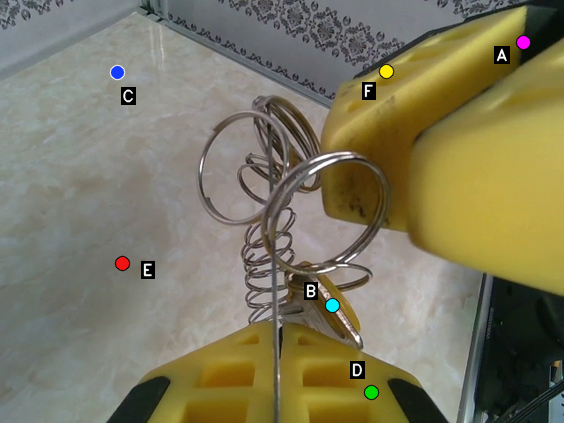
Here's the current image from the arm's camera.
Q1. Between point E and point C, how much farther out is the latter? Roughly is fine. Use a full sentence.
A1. Taking point E as the reference, point C is farther away by 17 cm.

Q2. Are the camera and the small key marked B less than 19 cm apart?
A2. Yep

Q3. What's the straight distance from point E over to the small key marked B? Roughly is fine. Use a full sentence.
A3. A string stretched from point E to the small key marked B would measure 34 cm.

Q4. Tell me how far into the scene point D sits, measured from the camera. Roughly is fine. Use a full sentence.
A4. The distance between the camera and point D comes out to 6 cm.

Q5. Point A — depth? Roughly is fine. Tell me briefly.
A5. Point A appears at a camera distance of 8 cm.

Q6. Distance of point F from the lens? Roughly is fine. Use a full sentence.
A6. Point F has a depth from the camera of 8 cm.

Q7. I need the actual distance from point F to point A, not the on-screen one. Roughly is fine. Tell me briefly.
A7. Point F and point A are 3 cm apart.

